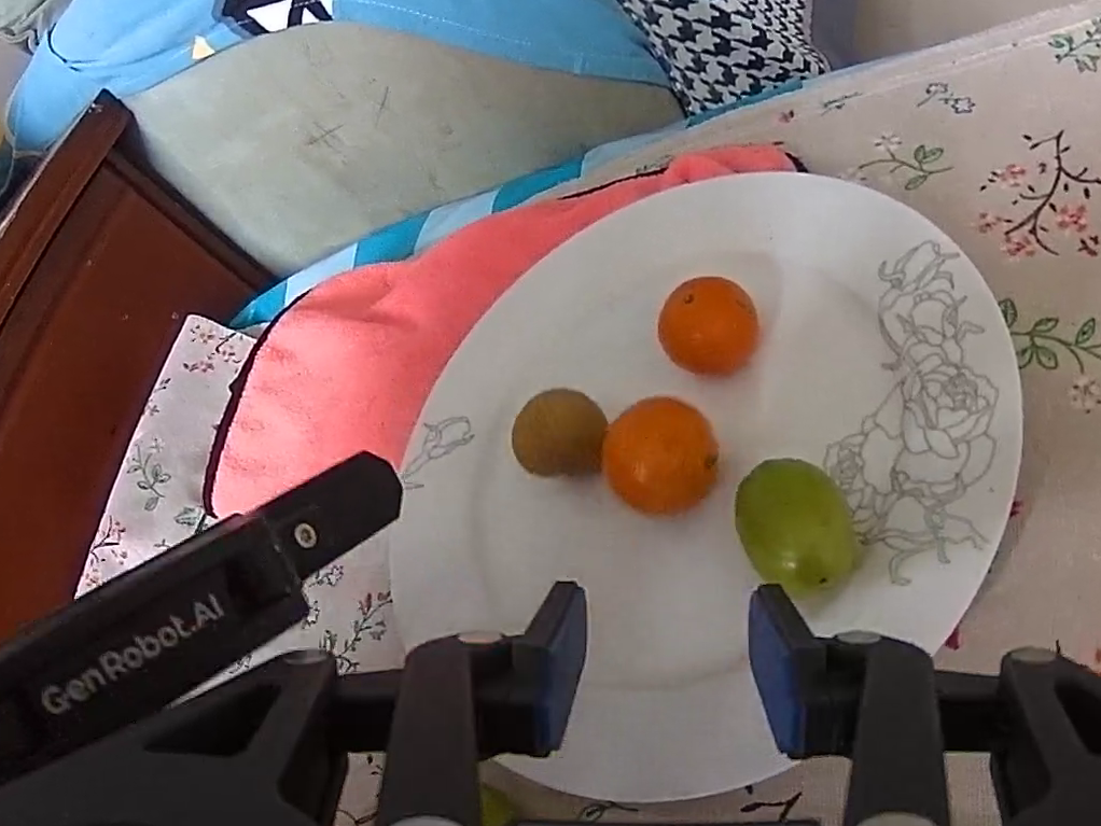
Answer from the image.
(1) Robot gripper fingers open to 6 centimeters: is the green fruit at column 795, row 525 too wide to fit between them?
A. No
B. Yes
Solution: A. No
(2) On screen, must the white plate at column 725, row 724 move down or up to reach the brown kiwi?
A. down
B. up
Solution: B. up
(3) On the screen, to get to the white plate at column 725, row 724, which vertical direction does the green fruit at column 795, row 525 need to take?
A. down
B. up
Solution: A. down
